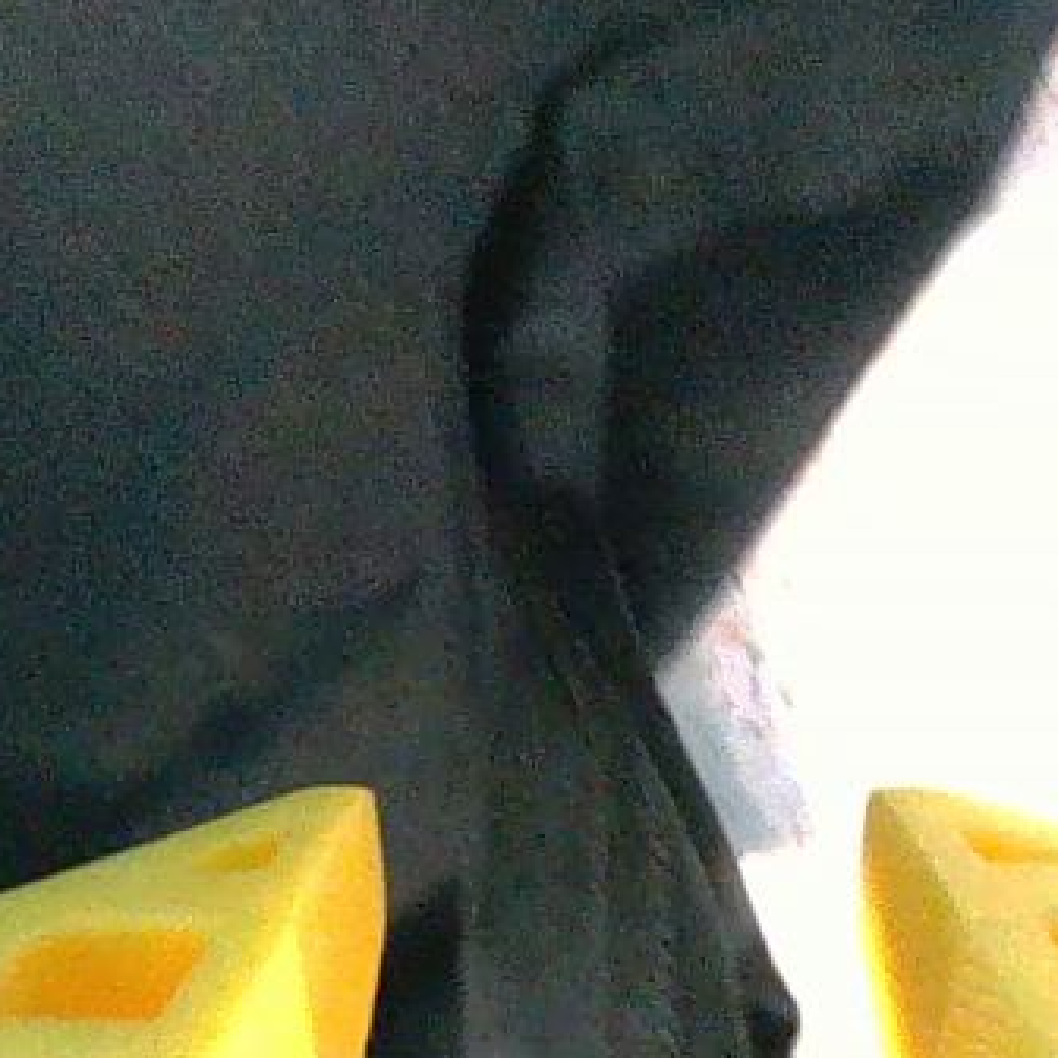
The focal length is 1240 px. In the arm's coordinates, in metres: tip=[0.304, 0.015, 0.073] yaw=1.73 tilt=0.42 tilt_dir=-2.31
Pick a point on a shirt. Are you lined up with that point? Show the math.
Shirt: at (61, 99)
Where the gripper would land: (753, 600)
Error right in the image ≈ -0.097 m
Error up in the image ≈ 0.065 m
Image right, in the arm's axes = (cos(yaw), sin(yaw)) = (cos(1.73), sin(1.73)) = (-0.159, 0.987)
Image up, in the arm's axes = (-sin(yaw), cos(yaw)) = (-0.987, -0.159)
Move = error right × image right + error up × image up = -0.097 × (-0.159, 0.987) + 0.065 × (-0.987, -0.159) = (-0.049, -0.106) m
New position = tip + move = (0.304, 0.015) + (-0.049, -0.106) = (0.255, -0.091) m
Length of the move = √((-0.049)² + (-0.106)²) = 0.117 m
Lined up (within 0.02 m)? 0.117 ≥ 0.02, so no
